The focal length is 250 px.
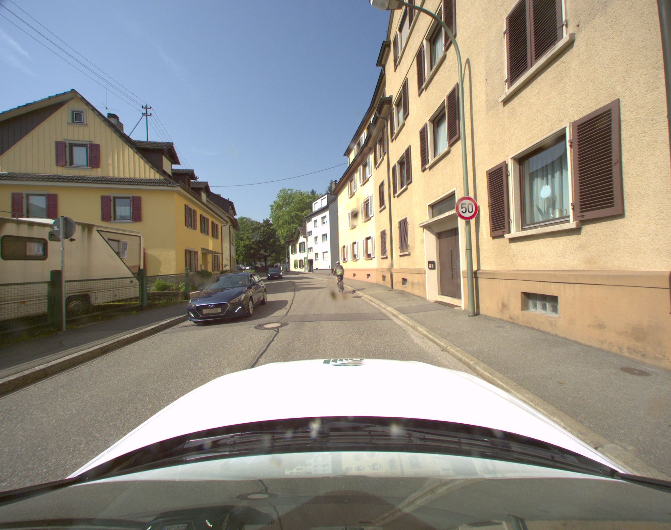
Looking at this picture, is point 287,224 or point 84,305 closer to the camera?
point 84,305

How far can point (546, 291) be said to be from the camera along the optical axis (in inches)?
172

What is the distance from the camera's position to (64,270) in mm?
6460

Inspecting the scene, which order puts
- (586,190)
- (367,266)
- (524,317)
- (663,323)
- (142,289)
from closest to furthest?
(663,323) → (586,190) → (524,317) → (142,289) → (367,266)

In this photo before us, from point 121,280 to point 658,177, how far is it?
46.7ft

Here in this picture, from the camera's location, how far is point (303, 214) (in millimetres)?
62138

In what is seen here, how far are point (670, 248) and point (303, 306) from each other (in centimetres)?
852

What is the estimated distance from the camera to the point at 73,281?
6967 mm

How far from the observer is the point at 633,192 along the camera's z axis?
3.21 m

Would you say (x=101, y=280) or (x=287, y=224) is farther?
(x=287, y=224)

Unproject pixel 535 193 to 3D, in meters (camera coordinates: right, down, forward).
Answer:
(3.98, -1.40, 5.12)

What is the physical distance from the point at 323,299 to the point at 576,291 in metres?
8.66

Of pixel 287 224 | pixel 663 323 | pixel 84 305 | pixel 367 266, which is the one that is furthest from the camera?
pixel 287 224

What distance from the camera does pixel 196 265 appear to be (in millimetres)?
16596

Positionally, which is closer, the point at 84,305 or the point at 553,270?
the point at 553,270

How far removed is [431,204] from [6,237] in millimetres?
12066

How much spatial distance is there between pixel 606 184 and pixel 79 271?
13.2 m

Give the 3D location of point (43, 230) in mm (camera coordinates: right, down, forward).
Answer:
(-8494, -943, 7182)

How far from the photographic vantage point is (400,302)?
8968 millimetres

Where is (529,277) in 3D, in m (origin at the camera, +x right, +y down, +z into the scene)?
(3.56, 0.26, 4.72)

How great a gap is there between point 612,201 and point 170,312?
11.5 meters

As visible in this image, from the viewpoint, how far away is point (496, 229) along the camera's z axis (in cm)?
555

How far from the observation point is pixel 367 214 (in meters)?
19.3
